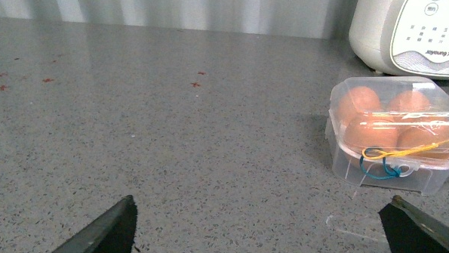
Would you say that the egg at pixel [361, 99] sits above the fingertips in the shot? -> yes
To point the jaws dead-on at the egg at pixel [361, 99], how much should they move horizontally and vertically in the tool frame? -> right 11.2 cm / down 3.5 cm
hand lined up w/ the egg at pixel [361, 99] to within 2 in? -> no
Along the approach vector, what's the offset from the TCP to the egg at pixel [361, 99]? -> 18.5 cm
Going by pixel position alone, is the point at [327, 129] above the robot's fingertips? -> yes
